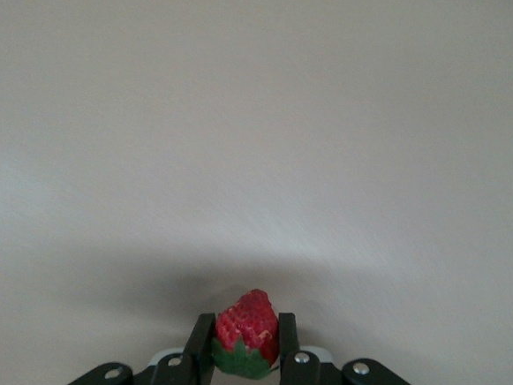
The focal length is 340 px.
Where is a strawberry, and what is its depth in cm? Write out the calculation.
Position in the image: (245, 344)
Endpoints: (245, 294), (245, 377)
Size in the image = 377 - 294 = 83 px
Physical size ~ 3.6 cm
Distance from the camera = focal length * physical size / size in the image = 340 * 3.6 / 83 = 14.7 cm
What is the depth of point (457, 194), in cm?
19.4
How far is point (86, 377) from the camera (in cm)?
10.9
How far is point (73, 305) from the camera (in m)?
0.185
